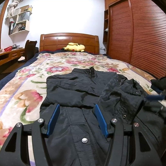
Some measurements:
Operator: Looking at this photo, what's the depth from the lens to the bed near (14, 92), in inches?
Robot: 11.5 inches
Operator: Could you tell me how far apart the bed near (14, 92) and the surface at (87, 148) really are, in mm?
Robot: 413 millimetres
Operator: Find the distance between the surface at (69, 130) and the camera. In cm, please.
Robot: 16.7 centimetres
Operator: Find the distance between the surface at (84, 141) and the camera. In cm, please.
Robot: 14.0 centimetres
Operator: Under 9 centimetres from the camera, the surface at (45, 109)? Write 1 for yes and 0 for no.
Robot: 0
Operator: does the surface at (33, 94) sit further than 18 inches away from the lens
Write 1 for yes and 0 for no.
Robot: 0
